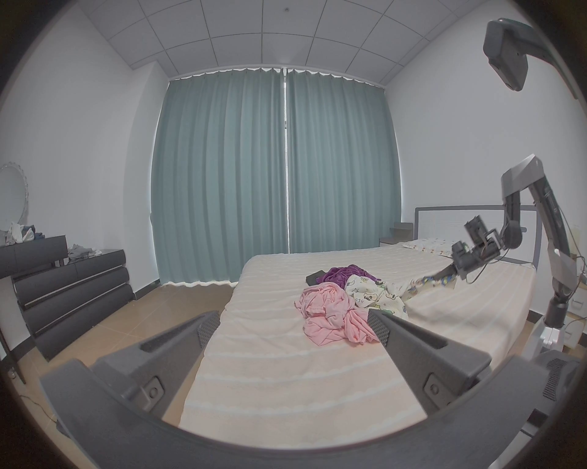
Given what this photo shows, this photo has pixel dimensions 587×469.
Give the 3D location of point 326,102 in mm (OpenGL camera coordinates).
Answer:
(451, 1758, -1687)

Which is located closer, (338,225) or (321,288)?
(321,288)

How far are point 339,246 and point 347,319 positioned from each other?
5.114ft

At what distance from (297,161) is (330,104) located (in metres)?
0.992

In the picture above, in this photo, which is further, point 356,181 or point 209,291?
point 356,181

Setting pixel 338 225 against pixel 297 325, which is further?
pixel 338 225

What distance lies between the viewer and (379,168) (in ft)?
6.182

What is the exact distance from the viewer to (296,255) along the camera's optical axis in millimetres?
1469

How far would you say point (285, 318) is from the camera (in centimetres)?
50.6

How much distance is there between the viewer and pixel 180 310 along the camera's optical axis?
1.174 m

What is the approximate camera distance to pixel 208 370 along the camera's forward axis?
26.8cm

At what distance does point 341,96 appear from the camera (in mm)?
1705

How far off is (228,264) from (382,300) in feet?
5.540

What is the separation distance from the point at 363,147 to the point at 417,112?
89.5 cm

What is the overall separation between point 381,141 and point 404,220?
3.816 ft

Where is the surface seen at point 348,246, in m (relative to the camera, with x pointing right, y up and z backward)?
(0.704, -0.144, -1.909)

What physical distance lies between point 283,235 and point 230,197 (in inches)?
28.65

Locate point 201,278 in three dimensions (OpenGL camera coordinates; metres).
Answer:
(-1.115, -0.539, -1.739)

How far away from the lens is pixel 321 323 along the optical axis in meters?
0.419

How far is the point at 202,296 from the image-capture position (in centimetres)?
149.2

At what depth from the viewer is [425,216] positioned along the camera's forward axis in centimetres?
154.7
